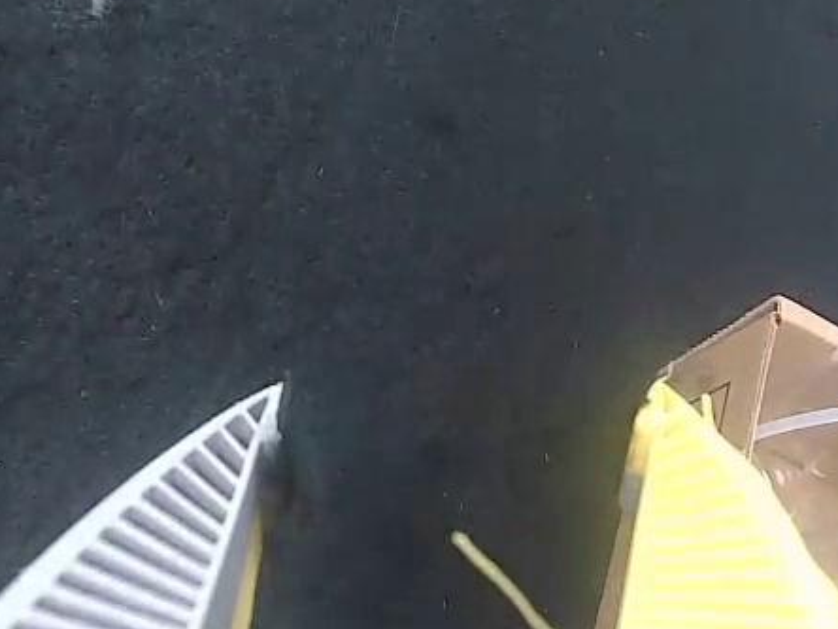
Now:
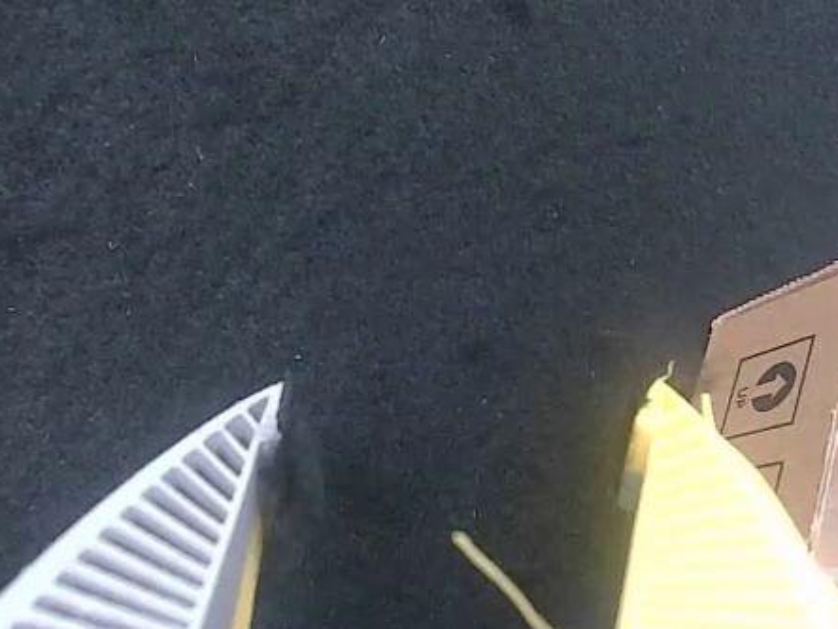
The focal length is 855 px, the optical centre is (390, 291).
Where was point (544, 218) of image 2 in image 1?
[487, 314]
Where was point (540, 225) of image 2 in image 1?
[484, 322]
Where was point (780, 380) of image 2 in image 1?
hidden
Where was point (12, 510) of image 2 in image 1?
out of view
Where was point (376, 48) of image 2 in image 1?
[316, 179]
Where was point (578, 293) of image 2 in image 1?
[526, 381]
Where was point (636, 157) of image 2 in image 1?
[570, 246]
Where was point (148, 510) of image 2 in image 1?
on the gripper
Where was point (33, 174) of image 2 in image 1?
[9, 338]
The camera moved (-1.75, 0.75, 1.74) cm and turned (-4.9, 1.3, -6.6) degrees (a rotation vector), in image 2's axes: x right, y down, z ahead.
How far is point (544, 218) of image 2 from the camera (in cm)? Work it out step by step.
Same point in image 1: (487, 314)
Lens distortion: small
With the camera's turn undone = (487, 314) rotated by (4.9, -1.3, 6.6) degrees = (468, 251)
Parallax in x = 468 - 544 = -76 px
Pixels from centre = 468 - 390 = 78 px
Depth = (focal length · move right - pixels from centre · move ahead) / parallax = (855 · (-1.75) - 78 · 1.74) / (-76) = (-1496.25 - 135.72) / (-76) = -1631.97 / (-76) = 21.5 cm
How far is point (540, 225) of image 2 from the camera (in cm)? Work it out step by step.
Same point in image 1: (484, 322)
Lens distortion: small
With the camera's turn undone = (484, 322) rotated by (4.9, -1.3, 6.6) degrees = (464, 258)
Parallax in x = 464 - 540 = -76 px
Pixels from centre = 464 - 390 = 74 px
Depth = (focal length · move right - pixels from centre · move ahead) / parallax = (855 · (-1.75) - 74 · 1.74) / (-76) = (-1496.25 - 128.76) / (-76) = -1625.01 / (-76) = 21.4 cm
